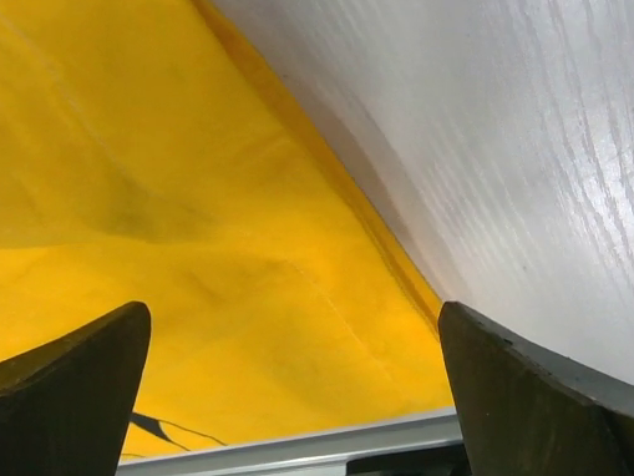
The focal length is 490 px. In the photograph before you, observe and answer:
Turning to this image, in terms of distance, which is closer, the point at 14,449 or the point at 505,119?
the point at 14,449

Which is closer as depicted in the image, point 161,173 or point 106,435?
point 106,435

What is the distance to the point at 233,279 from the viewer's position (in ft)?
0.61

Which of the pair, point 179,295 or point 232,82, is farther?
point 179,295

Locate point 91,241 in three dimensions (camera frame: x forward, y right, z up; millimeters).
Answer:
(174, -81, -1)

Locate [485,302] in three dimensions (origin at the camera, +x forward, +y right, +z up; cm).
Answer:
(19.2, 6.6, -2.5)

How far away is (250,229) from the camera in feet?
0.55

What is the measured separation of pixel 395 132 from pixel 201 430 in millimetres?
246

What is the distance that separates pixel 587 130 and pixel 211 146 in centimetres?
10.5

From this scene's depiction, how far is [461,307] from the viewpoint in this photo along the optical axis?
136 mm

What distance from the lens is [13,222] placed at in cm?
16.9

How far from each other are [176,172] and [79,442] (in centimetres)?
8.1

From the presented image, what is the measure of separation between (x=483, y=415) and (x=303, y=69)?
0.312 ft

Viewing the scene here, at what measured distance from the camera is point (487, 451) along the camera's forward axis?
11.3 cm

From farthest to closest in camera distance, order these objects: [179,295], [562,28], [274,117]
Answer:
[179,295] → [274,117] → [562,28]

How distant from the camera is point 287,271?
0.18 metres

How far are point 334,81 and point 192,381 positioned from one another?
18.6 cm

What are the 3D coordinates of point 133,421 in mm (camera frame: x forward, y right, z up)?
(303, -116, -116)

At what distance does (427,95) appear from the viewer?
0.418 ft

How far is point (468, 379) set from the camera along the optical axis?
4.91 inches

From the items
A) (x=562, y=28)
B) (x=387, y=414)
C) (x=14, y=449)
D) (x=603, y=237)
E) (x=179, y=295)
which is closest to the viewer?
(x=14, y=449)

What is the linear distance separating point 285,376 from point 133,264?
0.10m

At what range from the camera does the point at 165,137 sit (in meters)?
0.14
